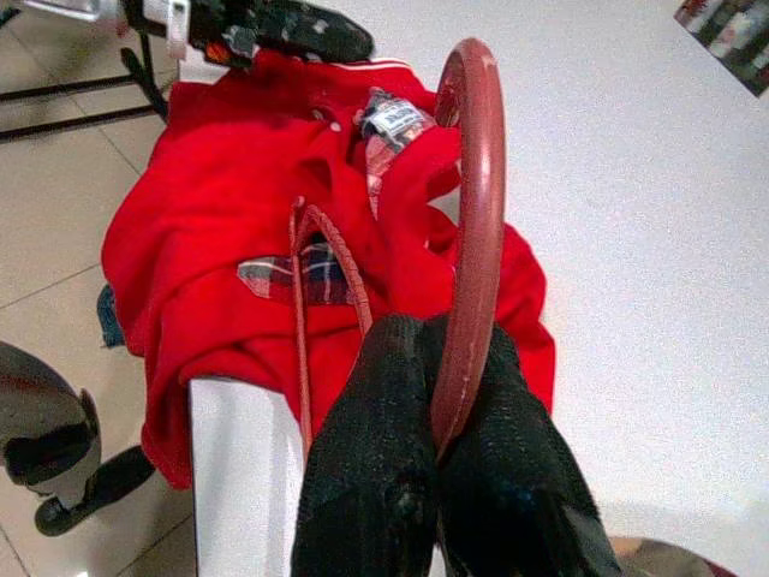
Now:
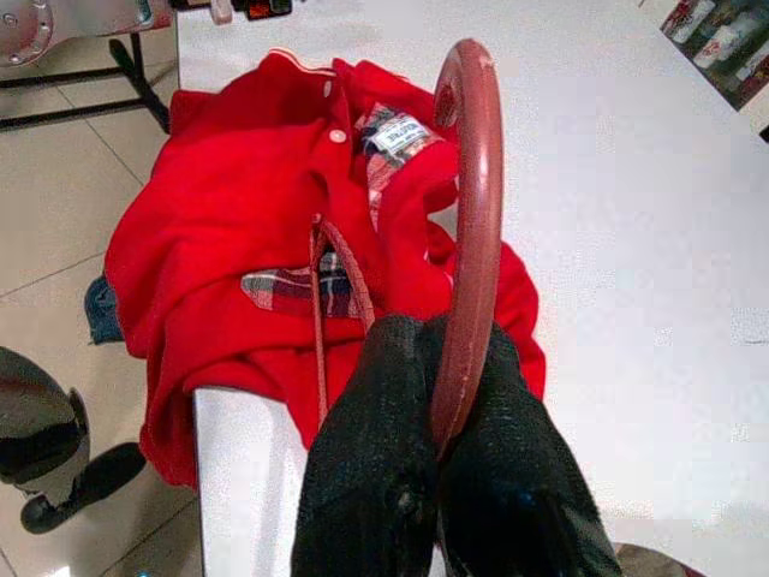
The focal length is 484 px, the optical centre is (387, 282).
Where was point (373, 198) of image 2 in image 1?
[372, 184]
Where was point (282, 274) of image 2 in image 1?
[280, 263]
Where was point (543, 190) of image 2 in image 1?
[552, 177]
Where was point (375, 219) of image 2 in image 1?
[374, 206]
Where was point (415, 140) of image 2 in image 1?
[413, 123]
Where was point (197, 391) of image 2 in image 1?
[193, 381]
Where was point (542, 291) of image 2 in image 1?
[550, 275]
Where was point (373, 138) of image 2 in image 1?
[371, 119]
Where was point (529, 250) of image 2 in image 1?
[538, 237]
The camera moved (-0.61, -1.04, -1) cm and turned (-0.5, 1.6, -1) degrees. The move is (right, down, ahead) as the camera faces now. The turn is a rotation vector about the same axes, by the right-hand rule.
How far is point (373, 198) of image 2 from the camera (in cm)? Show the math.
Same point in image 1: (372, 184)
Lens distortion: small
Corrected for the turn = (372, 184) rotated by (0.5, -1.6, 1) degrees = (360, 179)
Disparity in y = 179 - 198 = -19 px
Pixels from centre = 179 - 282 = -103 px
Depth = (focal length * move down - pixels from centre * move ahead) / disparity = (484 * (-1.04) - (-103) * (-1)) / (-19) = (-503.36 - 103) / (-19) = -606.36 / (-19) = 31.9 cm
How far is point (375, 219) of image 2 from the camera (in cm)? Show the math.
Same point in image 1: (374, 206)
Lens distortion: small
Corrected for the turn = (374, 206) rotated by (0.5, -1.6, 1) degrees = (362, 201)
Disparity in y = 201 - 219 = -18 px
Pixels from centre = 201 - 282 = -81 px
Depth = (focal length * move down - pixels from centre * move ahead) / disparity = (484 * (-1.04) - (-81) * (-1)) / (-18) = (-503.36 - 81) / (-18) = -584.36 / (-18) = 32.5 cm
